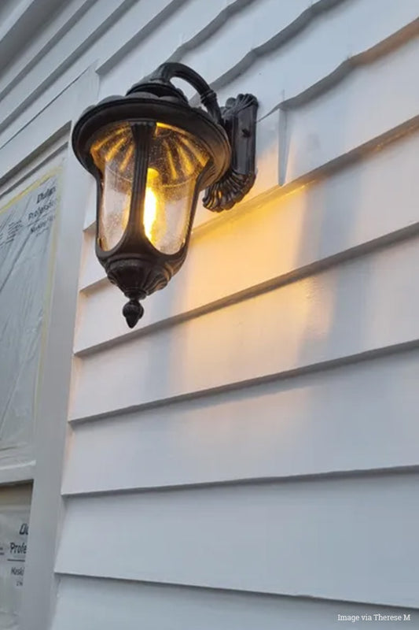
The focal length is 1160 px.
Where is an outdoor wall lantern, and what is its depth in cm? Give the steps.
Location: (162, 174)
Edge pixels: (124, 316), (197, 75)
Span in the image = √((197 - 124)² + (316 - 75)²) = 252 px
Physical span ≈ 36.7 cm
Distance = focal length × physical span / span in the image = 1160 × 36.7 / 252 = 168.9 cm
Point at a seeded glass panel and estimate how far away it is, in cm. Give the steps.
Location: (171, 186)
Edge pixels: (163, 252), (179, 129)
Span in the image = √((179 - 163)² + (252 - 129)²) = 124 px
Physical span ≈ 18.1 cm
Distance = focal length × physical span / span in the image = 1160 × 18.1 / 124 = 169.3 cm
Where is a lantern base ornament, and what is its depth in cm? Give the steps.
Location: (137, 283)
Edge pixels: (130, 327), (141, 258)
Span in the image = √((141 - 130)² + (327 - 258)²) = 70 px
Physical span ≈ 10.1 cm
Distance = focal length × physical span / span in the image = 1160 × 10.1 / 70 = 167.4 cm
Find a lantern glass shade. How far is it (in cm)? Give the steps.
Location: (157, 187)
Edge pixels: (151, 244), (154, 124)
Span in the image = √((154 - 151)² + (244 - 124)²) = 120 px
Physical span ≈ 17.5 cm
Distance = focal length × physical span / span in the image = 1160 × 17.5 / 120 = 169.2 cm
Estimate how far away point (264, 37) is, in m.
1.871
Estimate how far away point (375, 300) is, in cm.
155.0
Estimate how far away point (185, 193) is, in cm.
171.6
